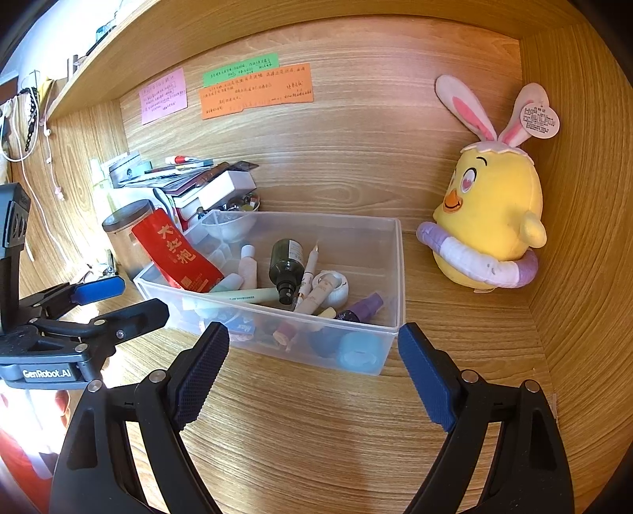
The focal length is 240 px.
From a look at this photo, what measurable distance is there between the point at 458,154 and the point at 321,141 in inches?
8.14

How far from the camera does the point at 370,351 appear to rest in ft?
0.549

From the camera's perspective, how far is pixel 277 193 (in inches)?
16.05

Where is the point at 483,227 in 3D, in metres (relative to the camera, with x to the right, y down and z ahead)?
(0.166, -0.034, 0.193)

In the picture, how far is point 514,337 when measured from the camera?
0.191 metres

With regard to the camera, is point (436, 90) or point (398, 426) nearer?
point (398, 426)

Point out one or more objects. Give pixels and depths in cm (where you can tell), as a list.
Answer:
- red packet [174, 253]: 25.2 cm
- dark green bottle [286, 263]: 26.5 cm
- clear plastic bin [340, 233]
- purple bottle [366, 308]: 23.0 cm

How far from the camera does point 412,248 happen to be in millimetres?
342

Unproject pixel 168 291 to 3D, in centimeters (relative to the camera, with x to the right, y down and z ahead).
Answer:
(-13.0, 2.6, 19.4)

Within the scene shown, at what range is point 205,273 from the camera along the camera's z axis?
0.268m

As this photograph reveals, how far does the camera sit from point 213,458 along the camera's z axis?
135mm

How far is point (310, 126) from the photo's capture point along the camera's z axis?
32.6cm

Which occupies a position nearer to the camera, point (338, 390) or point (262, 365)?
point (338, 390)

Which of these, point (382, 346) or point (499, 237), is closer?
point (382, 346)

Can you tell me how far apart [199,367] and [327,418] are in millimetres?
136

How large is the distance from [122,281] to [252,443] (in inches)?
7.45

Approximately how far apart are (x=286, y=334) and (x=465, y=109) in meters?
0.328

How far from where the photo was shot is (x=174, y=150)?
15.95 inches
